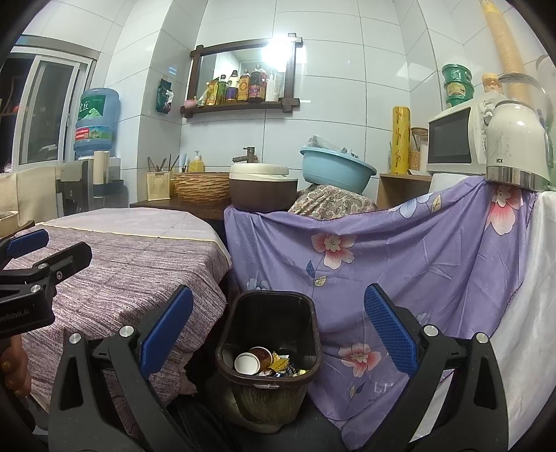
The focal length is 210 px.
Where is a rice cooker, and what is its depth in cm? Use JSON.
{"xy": [262, 189], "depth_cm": 76.3}
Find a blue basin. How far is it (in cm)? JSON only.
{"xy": [333, 170], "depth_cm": 79.4}
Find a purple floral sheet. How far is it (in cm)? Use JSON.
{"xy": [417, 271], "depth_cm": 39.5}
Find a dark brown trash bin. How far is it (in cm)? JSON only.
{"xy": [268, 382], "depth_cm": 29.7}
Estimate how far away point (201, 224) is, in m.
0.63
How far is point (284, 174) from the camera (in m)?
0.88
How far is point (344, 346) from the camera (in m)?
0.57
